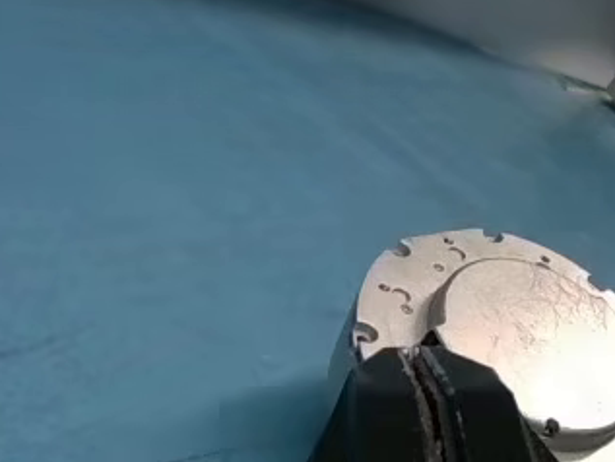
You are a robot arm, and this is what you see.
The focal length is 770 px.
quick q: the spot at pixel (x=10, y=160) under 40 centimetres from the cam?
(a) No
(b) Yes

(b) Yes

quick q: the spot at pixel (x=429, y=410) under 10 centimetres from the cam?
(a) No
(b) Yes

(b) Yes

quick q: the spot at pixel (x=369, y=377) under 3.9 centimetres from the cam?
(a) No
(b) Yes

(a) No

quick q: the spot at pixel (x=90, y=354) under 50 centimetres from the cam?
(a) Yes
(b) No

(a) Yes

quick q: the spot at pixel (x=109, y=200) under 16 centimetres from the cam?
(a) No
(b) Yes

(a) No

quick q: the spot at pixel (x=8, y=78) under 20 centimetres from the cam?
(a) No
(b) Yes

(a) No

